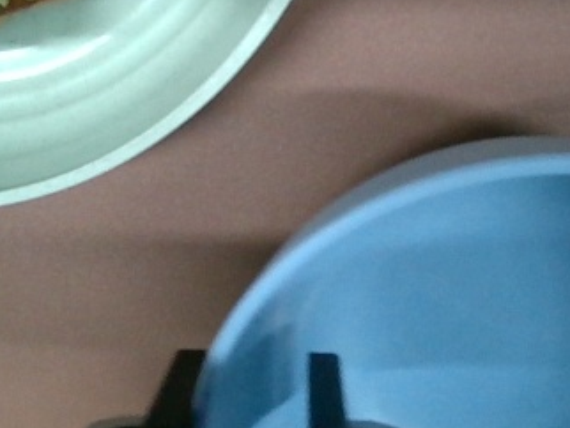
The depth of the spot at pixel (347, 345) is 0.17 meters.
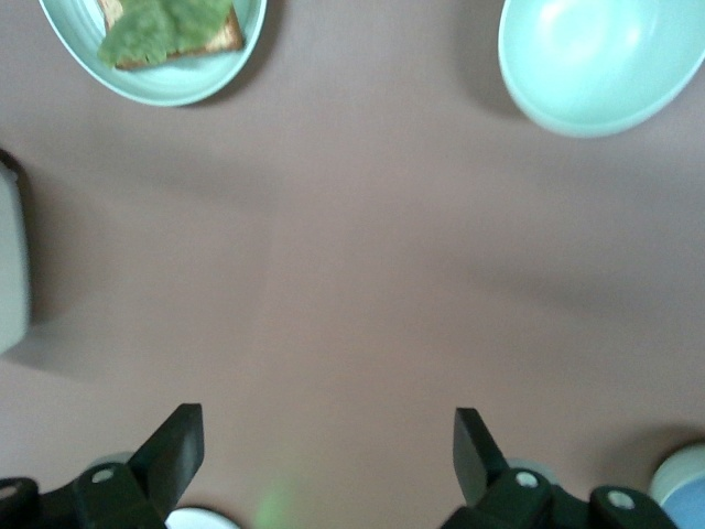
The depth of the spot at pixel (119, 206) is 0.45 meters.
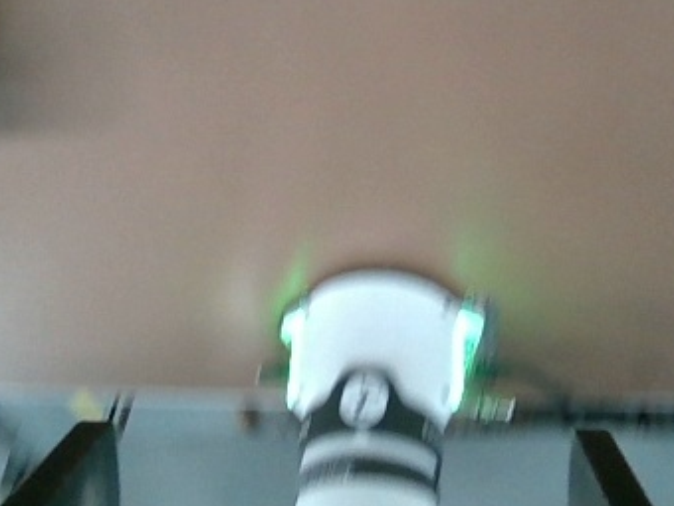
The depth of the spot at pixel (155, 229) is 0.67 meters.
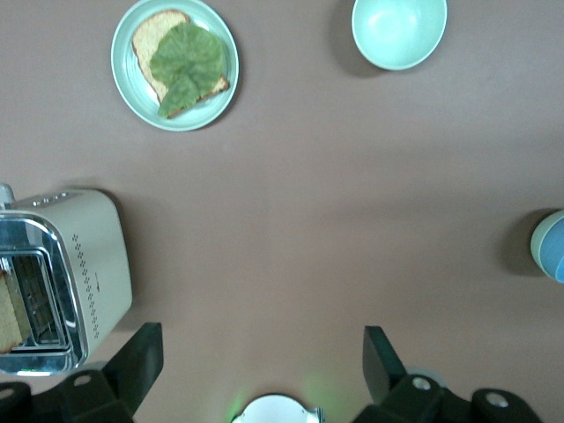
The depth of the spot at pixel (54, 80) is 0.56 meters.
